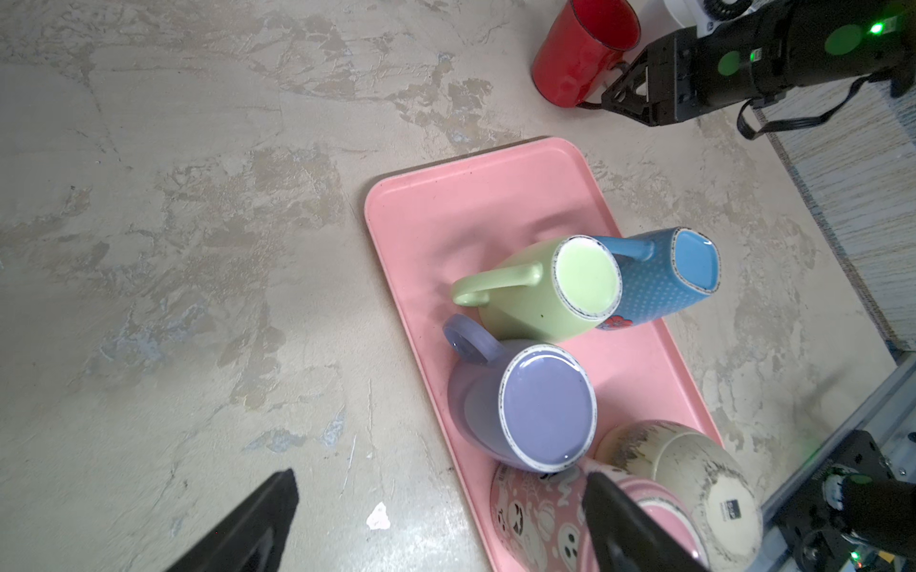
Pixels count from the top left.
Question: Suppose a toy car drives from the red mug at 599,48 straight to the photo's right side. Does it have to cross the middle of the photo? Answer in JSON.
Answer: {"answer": "no"}

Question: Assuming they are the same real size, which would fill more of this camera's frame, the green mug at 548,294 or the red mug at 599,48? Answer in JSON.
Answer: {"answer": "the green mug"}

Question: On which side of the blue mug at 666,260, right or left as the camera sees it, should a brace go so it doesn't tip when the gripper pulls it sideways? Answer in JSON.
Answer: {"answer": "left"}

